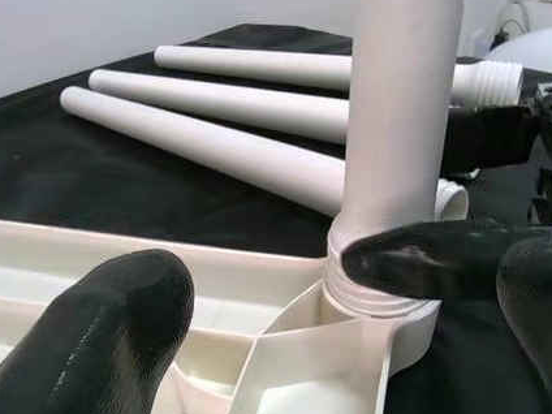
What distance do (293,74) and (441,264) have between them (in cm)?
39.9

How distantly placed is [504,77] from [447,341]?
28.9 cm

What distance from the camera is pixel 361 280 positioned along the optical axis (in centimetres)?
20.6

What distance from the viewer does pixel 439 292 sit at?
172 mm

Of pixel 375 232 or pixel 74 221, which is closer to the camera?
pixel 375 232

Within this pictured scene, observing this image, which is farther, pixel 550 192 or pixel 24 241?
pixel 24 241

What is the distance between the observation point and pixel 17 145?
462 millimetres

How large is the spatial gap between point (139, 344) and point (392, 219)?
15.1cm

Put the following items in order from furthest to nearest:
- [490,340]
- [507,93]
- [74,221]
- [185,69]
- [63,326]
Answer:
[185,69], [507,93], [74,221], [490,340], [63,326]

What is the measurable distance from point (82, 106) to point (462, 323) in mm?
386

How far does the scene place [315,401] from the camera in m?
0.206

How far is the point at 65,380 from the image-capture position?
0.201ft

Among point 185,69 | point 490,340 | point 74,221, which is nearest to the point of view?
point 490,340

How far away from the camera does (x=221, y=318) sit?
25.4cm

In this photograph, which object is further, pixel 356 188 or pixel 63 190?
pixel 63 190

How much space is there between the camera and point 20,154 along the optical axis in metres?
0.447

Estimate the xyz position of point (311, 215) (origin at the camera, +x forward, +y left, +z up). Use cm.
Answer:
(35.1, -2.4, -0.6)

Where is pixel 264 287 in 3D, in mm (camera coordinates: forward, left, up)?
(257, 5, -39)

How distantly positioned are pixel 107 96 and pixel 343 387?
0.375m

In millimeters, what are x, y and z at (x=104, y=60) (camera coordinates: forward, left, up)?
(642, 201, 173)

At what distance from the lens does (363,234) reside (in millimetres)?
215

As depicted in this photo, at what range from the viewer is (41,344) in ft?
0.215

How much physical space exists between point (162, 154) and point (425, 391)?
291 mm
